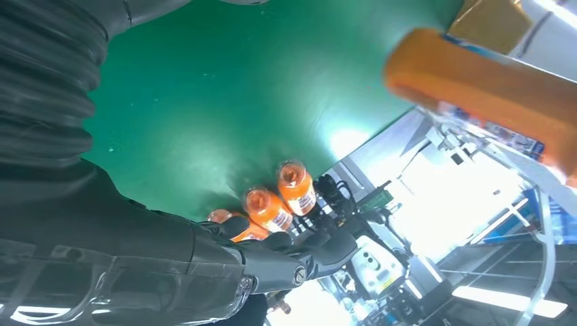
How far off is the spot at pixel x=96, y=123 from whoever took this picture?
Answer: 0.266 meters
